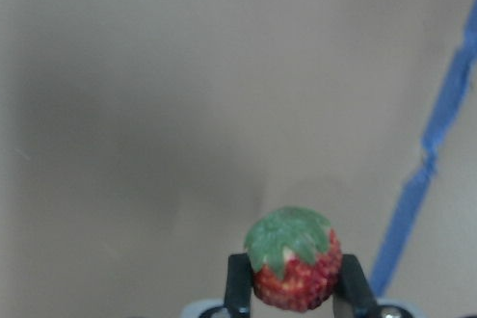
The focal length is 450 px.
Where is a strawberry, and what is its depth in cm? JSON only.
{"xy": [292, 271], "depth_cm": 13.7}
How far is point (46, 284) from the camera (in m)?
0.185
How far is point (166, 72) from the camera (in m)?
0.157
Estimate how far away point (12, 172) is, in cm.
16.8
